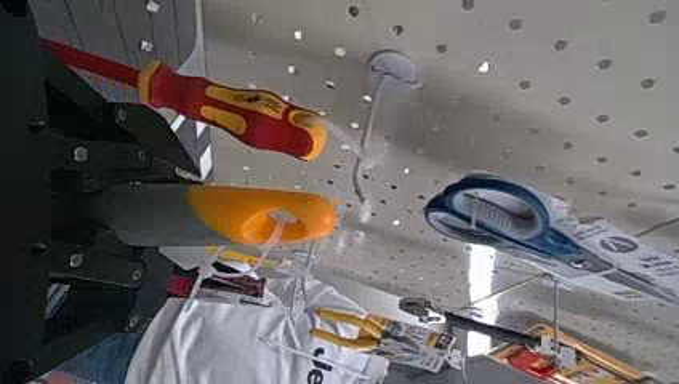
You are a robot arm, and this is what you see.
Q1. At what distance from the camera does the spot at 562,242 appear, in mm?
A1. 203 millimeters

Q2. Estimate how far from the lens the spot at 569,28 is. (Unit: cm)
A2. 18.5 centimeters

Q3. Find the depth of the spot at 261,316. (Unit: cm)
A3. 91.0 centimeters

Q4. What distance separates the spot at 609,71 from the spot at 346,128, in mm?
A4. 174 millimeters

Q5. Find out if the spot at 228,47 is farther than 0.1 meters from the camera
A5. Yes

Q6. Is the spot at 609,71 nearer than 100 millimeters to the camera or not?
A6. No

